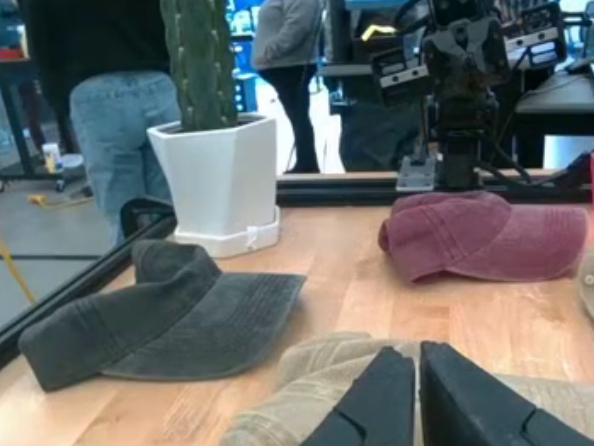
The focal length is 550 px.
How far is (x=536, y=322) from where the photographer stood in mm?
434

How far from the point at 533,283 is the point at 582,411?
0.243m

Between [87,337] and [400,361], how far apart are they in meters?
0.384

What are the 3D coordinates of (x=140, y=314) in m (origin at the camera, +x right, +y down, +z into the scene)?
(-0.119, 0.071, 0.437)

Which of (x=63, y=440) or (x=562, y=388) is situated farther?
(x=63, y=440)

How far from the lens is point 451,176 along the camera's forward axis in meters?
0.722

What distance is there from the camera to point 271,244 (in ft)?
2.180

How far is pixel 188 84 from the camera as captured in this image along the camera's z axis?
613mm

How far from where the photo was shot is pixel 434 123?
70.1 cm

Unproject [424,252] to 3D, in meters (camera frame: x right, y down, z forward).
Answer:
(0.123, 0.029, 0.519)

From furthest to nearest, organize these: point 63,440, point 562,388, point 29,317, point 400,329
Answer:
point 29,317 > point 400,329 > point 63,440 > point 562,388

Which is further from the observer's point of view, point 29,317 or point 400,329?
point 29,317

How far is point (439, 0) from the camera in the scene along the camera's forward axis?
0.565 m

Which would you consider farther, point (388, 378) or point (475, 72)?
point (475, 72)

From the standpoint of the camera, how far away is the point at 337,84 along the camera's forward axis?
4.298 feet

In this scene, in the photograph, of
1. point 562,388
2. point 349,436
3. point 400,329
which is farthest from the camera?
point 400,329

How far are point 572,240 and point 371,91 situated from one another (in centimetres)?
84.5

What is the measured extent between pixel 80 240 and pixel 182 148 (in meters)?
3.308

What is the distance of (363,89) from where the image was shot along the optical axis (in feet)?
4.218

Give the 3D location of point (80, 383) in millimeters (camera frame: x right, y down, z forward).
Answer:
(-162, 122, 428)

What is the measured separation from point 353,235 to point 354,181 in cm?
17.8

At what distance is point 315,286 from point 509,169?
42.8 cm

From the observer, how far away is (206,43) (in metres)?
0.599
